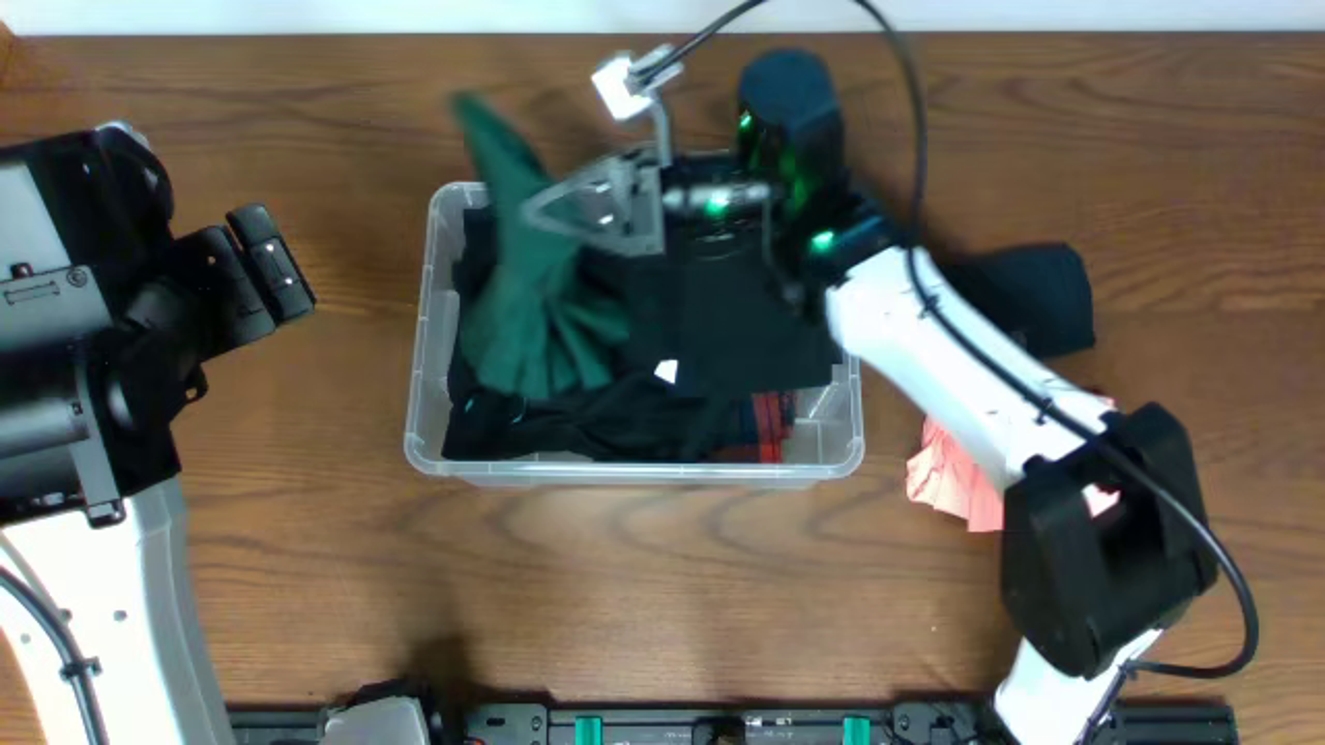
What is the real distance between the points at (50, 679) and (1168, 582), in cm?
49.4
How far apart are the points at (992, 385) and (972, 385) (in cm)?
1.0
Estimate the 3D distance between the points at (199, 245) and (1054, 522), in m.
0.451
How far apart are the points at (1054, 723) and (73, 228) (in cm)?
61.1
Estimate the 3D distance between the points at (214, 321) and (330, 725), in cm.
32.6
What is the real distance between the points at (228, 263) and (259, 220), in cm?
3.5
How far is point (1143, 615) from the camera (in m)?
0.472
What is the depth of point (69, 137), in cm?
38.4
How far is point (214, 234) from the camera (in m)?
0.498
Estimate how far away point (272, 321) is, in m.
0.518
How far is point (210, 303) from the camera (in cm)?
49.8
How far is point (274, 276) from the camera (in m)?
0.530
